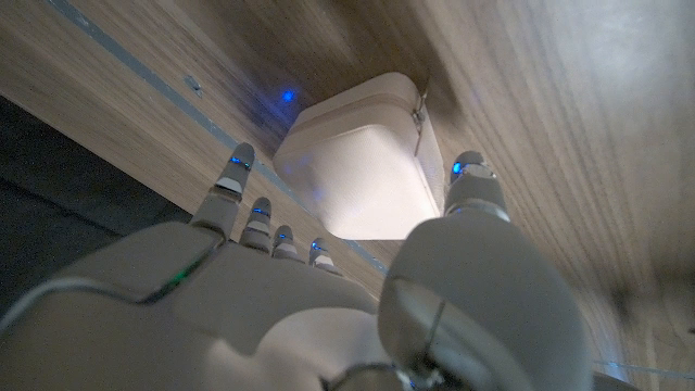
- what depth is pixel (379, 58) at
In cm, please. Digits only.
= 13.4
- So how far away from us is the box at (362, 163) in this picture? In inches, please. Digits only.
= 5.2
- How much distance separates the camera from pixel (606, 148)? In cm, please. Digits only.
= 13.4
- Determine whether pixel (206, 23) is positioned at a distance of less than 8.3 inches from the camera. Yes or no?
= yes
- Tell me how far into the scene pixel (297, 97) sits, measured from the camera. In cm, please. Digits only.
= 17.1
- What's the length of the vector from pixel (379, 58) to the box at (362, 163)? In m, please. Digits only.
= 0.056
